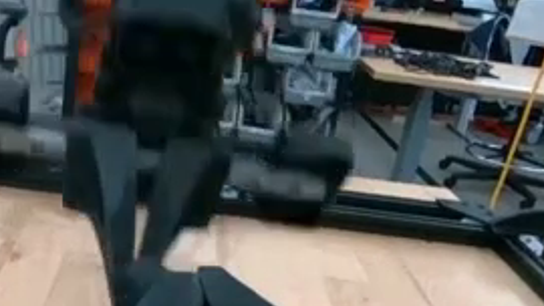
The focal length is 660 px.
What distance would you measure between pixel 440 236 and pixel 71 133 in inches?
21.24

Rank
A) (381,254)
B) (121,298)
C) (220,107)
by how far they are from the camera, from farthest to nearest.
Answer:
1. (381,254)
2. (220,107)
3. (121,298)

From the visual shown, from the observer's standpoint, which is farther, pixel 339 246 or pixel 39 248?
pixel 339 246

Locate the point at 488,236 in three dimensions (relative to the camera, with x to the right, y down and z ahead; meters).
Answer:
(0.221, 0.089, 0.743)

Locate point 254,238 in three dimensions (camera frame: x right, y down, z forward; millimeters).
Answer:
(-19, 85, 651)

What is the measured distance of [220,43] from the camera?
27.5 centimetres

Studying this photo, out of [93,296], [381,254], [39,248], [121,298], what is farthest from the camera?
[381,254]

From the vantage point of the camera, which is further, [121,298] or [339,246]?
[339,246]

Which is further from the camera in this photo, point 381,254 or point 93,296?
point 381,254

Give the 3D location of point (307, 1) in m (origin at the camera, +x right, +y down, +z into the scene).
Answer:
(0.098, -0.471, 2.112)

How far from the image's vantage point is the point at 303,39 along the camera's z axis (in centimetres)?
217.5

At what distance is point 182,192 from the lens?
0.878 ft

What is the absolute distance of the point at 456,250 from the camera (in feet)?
2.363

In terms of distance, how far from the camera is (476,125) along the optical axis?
3788mm

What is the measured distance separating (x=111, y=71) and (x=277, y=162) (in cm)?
8.7

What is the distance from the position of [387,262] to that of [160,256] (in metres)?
0.440

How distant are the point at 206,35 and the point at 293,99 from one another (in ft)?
6.553

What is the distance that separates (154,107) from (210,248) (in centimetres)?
35.0

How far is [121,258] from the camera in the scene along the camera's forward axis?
247mm

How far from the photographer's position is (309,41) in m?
2.165

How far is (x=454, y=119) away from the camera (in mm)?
3799

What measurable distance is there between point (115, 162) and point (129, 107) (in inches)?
1.05

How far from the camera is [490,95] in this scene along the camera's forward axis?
2323 millimetres
